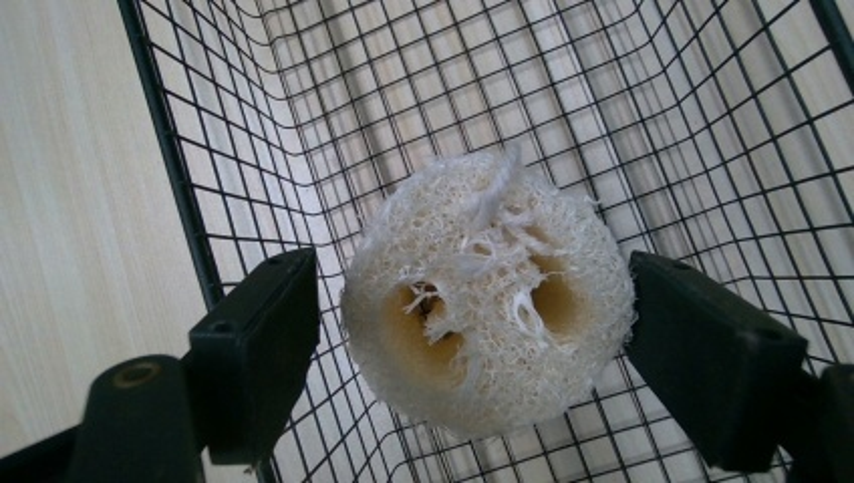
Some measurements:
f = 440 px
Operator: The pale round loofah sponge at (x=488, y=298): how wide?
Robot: Approximately 1.9 inches.
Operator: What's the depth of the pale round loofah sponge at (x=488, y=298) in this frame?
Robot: Estimated at 3.0 inches.
